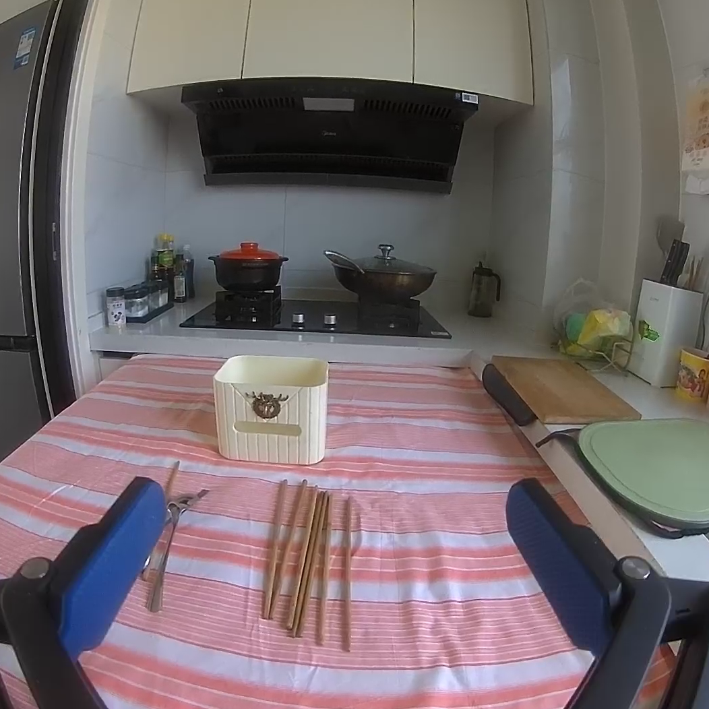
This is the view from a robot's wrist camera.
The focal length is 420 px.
**Question:** Sorting detections by x ascending, would the wooden cutting board located at x=560, y=391 come after or before an object sitting exactly at the image centre?
**Answer:** after

**Question:** Which half of the photo, right or left, would you crop off to keep the part of the wooden cutting board located at x=560, y=391?
**Answer:** left

